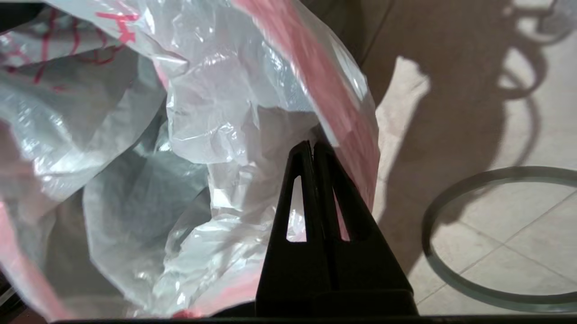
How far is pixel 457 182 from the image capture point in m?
0.40

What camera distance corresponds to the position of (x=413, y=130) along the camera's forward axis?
389mm

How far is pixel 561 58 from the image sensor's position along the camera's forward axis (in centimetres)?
28.7

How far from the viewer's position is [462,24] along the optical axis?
1.004 feet

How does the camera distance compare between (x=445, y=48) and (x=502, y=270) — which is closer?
(x=445, y=48)

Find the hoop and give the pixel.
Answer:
[429,246]

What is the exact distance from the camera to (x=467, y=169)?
1.267 ft

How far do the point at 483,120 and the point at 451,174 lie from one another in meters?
0.09

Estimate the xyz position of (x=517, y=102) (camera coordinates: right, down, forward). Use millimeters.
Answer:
(255, -67, 322)

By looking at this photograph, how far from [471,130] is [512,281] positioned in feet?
0.89

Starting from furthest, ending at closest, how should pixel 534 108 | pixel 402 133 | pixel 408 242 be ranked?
pixel 408 242 → pixel 402 133 → pixel 534 108

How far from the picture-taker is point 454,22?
1.010 ft

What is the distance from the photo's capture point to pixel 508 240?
1.361 ft

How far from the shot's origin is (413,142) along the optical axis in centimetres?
39.7

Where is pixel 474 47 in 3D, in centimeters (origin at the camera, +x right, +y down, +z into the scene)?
(19.9, -12.5, 31.2)

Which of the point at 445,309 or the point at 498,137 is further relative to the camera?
the point at 445,309

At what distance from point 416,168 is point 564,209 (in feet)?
0.59

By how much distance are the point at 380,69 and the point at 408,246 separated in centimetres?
30.3

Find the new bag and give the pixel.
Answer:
[342,113]
